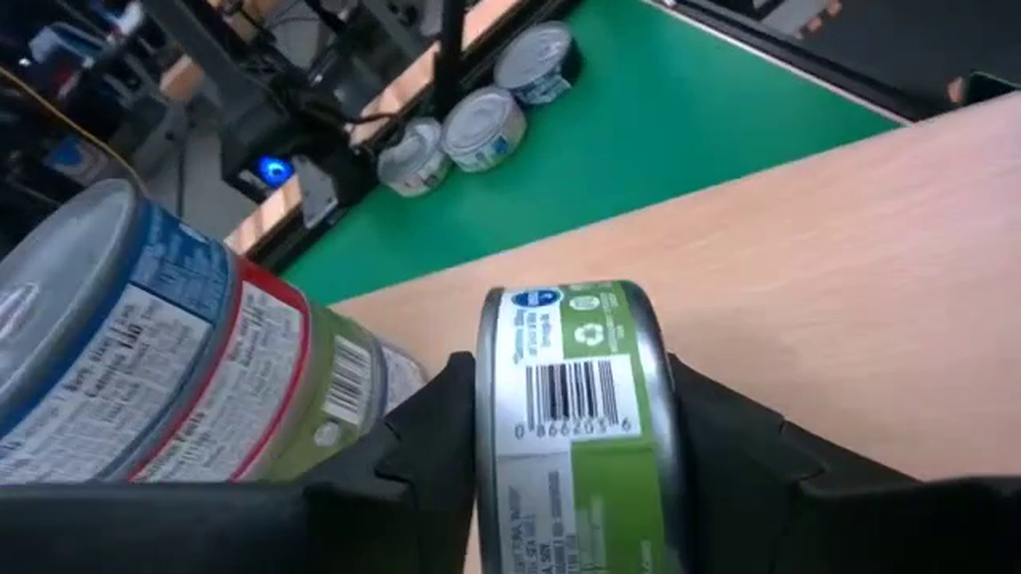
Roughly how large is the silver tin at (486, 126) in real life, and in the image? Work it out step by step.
Physical span: about 8.1 cm
Endpoints: (453, 160), (513, 100)
Span in the image = sqrt((513 - 453)^2 + (160 - 100)^2) = 85 px
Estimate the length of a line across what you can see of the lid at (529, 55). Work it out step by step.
Physical span: about 8.5 cm
Endpoints: (495, 78), (568, 30)
Span in the image = sqrt((568 - 495)^2 + (78 - 30)^2) = 87 px
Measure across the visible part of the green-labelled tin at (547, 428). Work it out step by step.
Physical span: about 3.2 cm
Endpoints: (478, 430), (677, 425)
Span in the image = sqrt((677 - 478)^2 + (430 - 425)^2) = 199 px
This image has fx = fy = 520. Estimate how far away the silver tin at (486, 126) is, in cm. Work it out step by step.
Distance = focal length * physical span / span in the image = 520 * 8.1 / 85 = 49.6 cm
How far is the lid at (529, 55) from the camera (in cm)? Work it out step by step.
Distance = focal length * physical span / span in the image = 520 * 8.5 / 87 = 50.8 cm
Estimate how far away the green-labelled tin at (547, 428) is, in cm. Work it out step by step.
Distance = focal length * physical span / span in the image = 520 * 3.2 / 199 = 8.4 cm
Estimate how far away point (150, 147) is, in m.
4.204
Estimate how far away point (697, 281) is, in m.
0.177
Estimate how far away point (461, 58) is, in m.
0.562
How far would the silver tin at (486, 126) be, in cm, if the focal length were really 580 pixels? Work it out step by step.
Distance = focal length * physical span / span in the image = 580 * 8.1 / 85 = 55.3 cm
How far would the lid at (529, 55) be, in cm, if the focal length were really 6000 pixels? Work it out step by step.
Distance = focal length * physical span / span in the image = 6000 * 8.5 / 87 = 586.2 cm
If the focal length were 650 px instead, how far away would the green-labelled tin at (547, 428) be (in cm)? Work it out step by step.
Distance = focal length * physical span / span in the image = 650 * 3.2 / 199 = 10.5 cm
